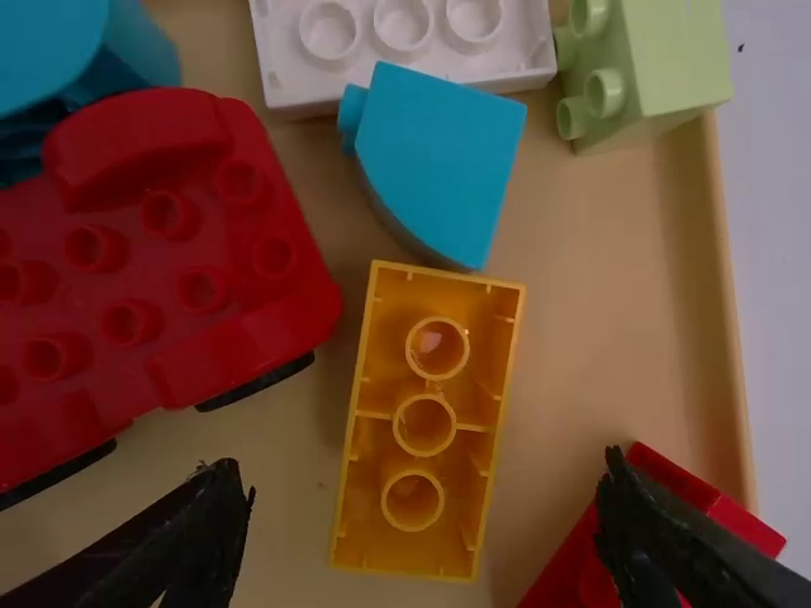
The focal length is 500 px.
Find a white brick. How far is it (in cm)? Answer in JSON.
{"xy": [406, 38], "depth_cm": 11.2}
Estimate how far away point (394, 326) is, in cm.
11.1
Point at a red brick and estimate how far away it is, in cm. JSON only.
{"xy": [570, 557], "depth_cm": 12.7}
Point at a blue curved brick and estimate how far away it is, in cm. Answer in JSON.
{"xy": [444, 157], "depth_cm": 9.5}
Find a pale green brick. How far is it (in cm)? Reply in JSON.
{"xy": [659, 65], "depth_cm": 9.7}
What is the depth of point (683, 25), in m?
0.097
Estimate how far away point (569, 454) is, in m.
0.132
